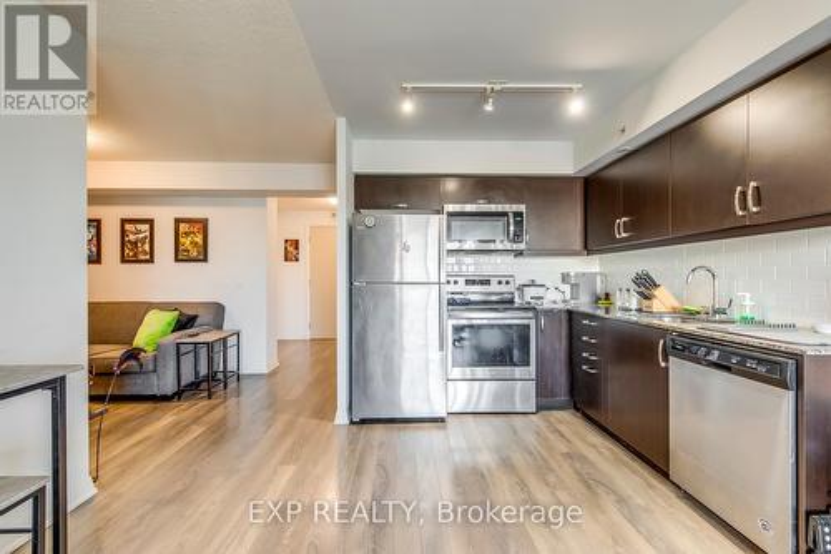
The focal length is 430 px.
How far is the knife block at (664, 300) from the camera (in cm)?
320.8
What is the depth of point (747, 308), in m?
2.578
